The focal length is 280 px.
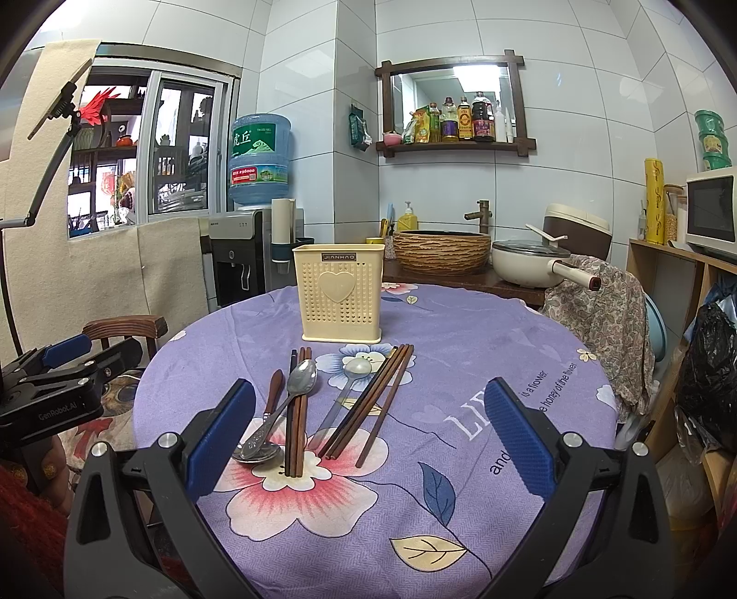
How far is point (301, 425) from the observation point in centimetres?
26.6

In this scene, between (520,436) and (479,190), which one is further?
(479,190)

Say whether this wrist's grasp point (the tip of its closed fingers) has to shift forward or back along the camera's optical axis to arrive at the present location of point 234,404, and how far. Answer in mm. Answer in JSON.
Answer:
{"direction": "back", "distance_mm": 43}

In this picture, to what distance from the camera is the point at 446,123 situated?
3.493 feet

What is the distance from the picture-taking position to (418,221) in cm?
133.8

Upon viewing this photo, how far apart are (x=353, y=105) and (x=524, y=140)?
78.6 centimetres

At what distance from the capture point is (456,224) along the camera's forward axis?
49.66 inches

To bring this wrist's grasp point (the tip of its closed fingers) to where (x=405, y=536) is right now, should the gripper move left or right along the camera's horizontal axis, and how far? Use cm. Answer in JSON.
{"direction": "right", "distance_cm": 2.4}

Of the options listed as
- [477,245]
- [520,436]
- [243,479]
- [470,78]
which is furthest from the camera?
[470,78]

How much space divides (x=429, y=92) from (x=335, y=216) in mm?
836

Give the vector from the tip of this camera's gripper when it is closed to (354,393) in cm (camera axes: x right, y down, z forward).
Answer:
(-1.7, 7.9, 19.6)

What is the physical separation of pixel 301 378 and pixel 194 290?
1.011 metres

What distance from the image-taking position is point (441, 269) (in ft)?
3.095

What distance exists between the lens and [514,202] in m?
1.106

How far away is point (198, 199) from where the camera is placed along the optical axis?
3.545 ft

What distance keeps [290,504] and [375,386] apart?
18.9 centimetres

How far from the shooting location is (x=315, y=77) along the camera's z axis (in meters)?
0.962

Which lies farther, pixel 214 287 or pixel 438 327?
pixel 214 287

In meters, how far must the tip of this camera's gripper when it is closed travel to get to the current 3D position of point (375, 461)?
0.140

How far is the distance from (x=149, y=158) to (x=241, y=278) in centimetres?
66.5

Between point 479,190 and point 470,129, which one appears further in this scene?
point 479,190

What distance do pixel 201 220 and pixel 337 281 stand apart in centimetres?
97.1

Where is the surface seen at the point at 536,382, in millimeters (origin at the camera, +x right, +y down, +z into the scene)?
(223, 113, 316)

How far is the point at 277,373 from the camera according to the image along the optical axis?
1.145 ft

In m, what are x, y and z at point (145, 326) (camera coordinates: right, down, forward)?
(-0.502, 0.067, 0.494)

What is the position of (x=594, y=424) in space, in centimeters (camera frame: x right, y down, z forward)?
(25.6, 14.4, 21.9)

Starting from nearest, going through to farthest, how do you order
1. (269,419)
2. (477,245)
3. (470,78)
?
(269,419), (477,245), (470,78)
